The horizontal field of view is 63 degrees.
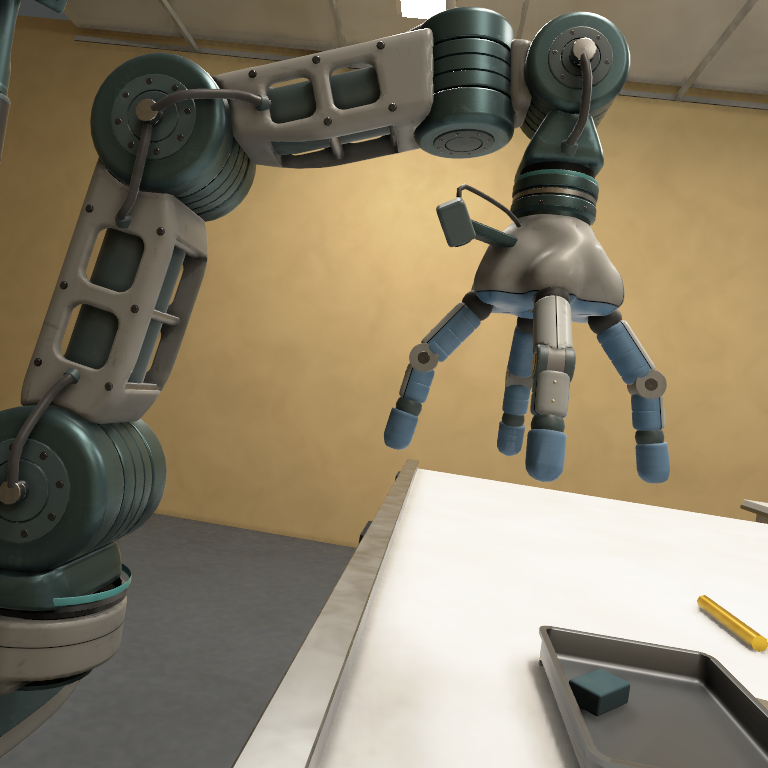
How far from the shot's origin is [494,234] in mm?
401

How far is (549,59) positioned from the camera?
0.41 meters

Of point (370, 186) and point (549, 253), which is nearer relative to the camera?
point (549, 253)

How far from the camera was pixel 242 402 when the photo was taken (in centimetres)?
468.8

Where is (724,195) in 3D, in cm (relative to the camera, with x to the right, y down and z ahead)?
(241.9, -133.9, 442.6)

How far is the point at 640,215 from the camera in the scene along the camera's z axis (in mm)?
4473

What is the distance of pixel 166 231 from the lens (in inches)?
16.84

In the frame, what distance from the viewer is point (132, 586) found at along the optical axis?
314.3cm

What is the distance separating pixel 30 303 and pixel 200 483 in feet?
6.41

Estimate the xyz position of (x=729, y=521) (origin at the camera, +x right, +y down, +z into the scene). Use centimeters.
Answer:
(112.2, 44.6, 202.2)

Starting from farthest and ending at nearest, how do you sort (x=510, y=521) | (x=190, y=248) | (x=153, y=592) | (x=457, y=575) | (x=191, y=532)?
(x=191, y=532), (x=153, y=592), (x=510, y=521), (x=457, y=575), (x=190, y=248)

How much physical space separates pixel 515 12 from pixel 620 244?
1.69m

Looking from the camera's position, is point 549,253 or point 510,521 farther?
point 510,521

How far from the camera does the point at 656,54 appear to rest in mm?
4145

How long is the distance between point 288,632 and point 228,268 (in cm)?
285.1

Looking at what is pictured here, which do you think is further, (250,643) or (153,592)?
(153,592)

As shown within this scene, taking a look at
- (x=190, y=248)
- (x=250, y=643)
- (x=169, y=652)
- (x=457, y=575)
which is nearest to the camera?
(x=190, y=248)

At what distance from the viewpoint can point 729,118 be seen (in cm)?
444.0

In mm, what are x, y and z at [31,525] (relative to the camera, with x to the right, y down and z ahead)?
(-231, 93, 408)

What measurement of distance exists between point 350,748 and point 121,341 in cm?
31.7

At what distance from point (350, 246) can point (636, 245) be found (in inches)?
81.49

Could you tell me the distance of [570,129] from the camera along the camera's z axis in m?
0.42

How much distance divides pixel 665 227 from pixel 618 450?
5.345 feet
